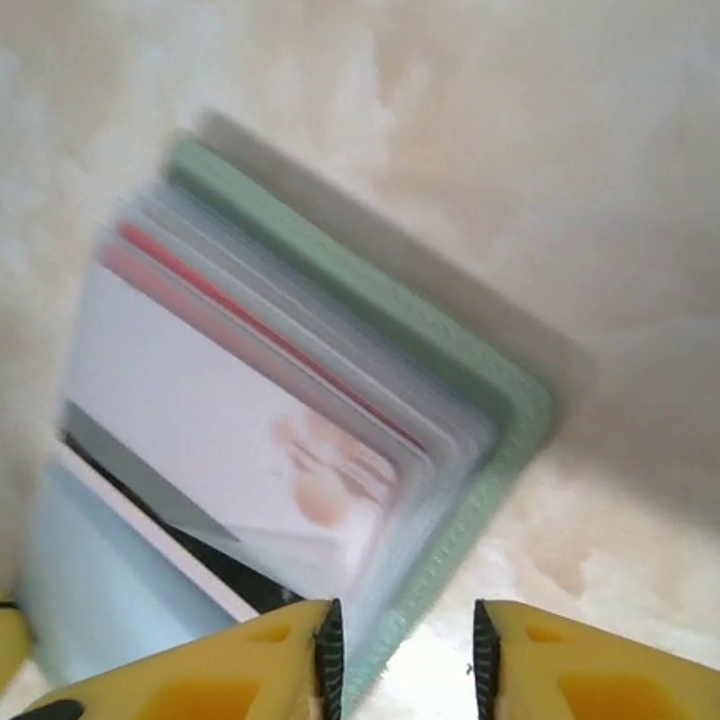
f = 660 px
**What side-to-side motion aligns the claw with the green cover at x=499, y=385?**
right by 1.7 cm

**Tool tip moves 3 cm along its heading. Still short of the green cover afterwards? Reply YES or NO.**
YES

